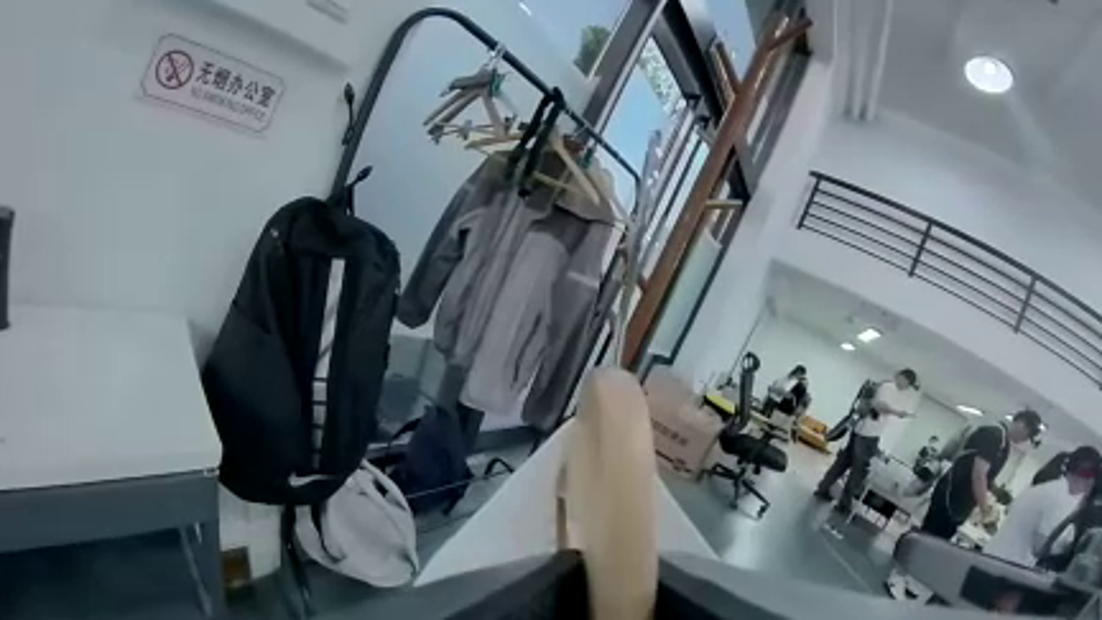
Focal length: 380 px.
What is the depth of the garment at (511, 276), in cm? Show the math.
Actual size ≈ 58.5 cm
Endpoints: (466, 367), (554, 192)
Size in pixels = √((554 - 466)² + (367 - 192)²) = 196 px
Distance = focal length · actual size / size in pixels = 380 · 58.5 / 196 = 113.4 cm
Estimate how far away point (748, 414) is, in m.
3.180
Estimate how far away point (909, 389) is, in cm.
367.7
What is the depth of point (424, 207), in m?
1.128
